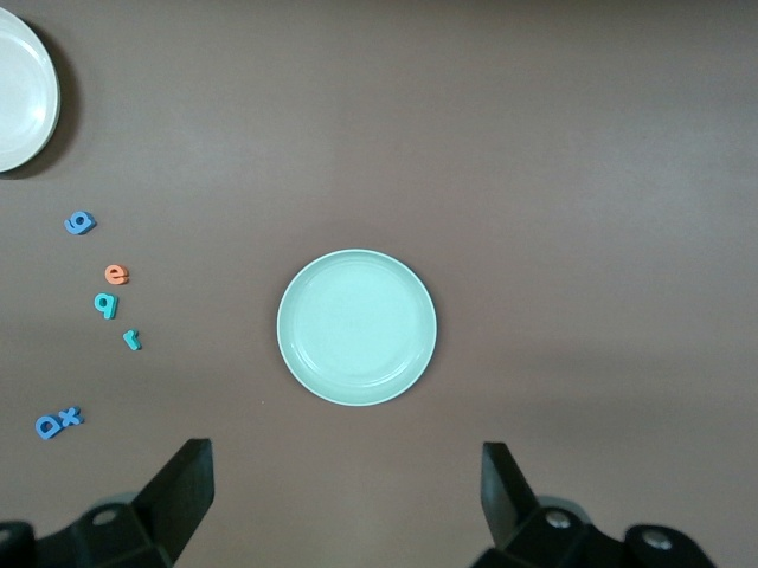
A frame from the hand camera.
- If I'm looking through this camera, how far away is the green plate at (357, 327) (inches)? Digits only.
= 23.2
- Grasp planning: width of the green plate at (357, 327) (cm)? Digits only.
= 20.0
